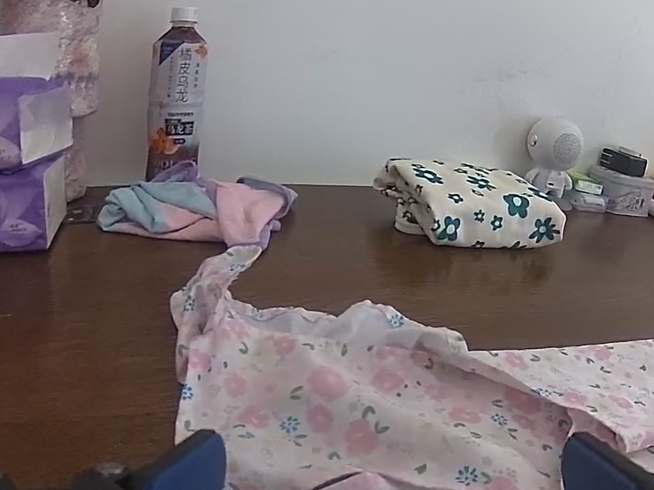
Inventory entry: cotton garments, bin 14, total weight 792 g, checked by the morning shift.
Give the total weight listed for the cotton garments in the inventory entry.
The listed total weight is 792 g.
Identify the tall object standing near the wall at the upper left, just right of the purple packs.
It is a bottle of tea with a white cap.
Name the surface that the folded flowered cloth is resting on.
The dark wooden table.
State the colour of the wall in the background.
The wall is white.
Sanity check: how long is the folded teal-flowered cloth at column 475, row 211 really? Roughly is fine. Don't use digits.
one hundred eighty-nine millimetres
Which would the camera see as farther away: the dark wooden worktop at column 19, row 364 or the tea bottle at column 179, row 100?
the tea bottle
